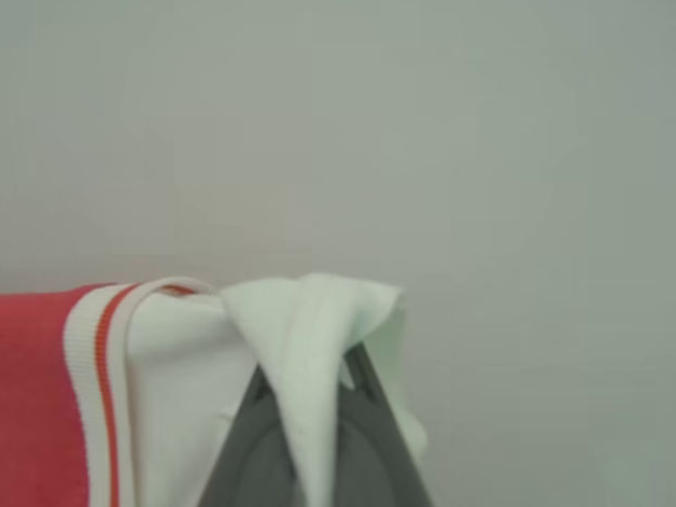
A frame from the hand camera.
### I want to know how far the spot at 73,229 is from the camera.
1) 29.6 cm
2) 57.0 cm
1) 29.6 cm

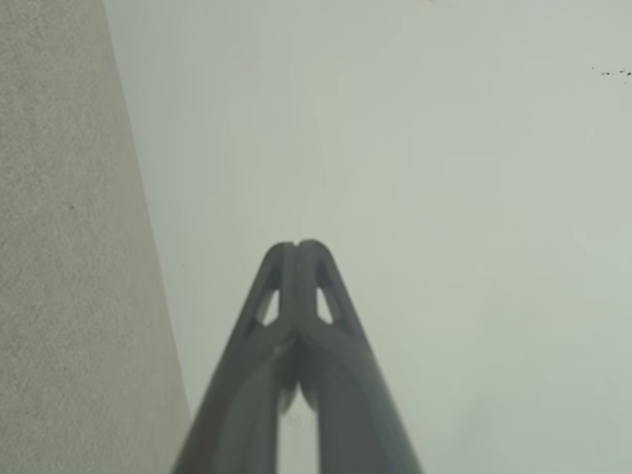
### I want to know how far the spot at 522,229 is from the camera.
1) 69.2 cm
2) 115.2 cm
1) 69.2 cm

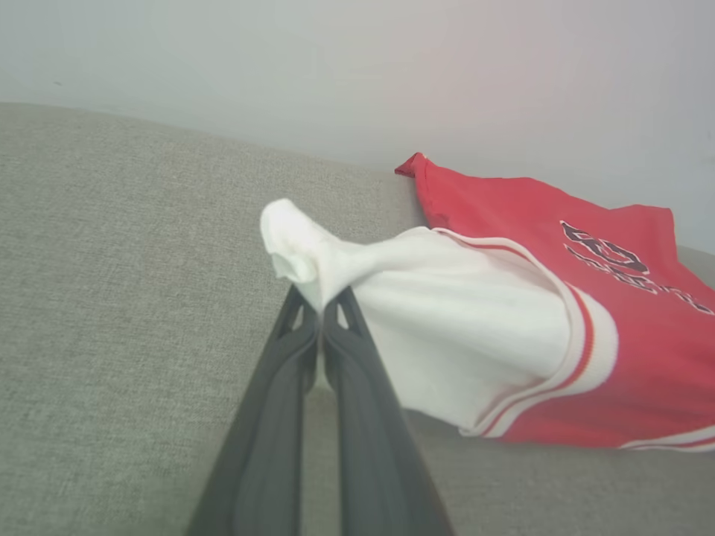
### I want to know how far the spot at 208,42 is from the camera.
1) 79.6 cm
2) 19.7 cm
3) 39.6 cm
3) 39.6 cm

